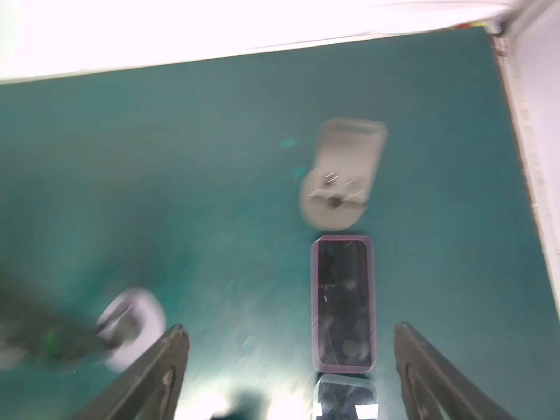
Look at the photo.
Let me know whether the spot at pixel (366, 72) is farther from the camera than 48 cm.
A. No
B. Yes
A.
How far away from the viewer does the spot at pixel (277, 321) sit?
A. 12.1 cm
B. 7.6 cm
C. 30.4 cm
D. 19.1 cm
C.
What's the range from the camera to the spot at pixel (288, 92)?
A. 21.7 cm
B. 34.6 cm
B.
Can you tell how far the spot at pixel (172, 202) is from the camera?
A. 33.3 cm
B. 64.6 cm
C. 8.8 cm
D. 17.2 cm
A.
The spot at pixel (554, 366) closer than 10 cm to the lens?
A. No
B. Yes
A.
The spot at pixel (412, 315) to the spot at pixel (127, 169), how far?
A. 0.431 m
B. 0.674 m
A.
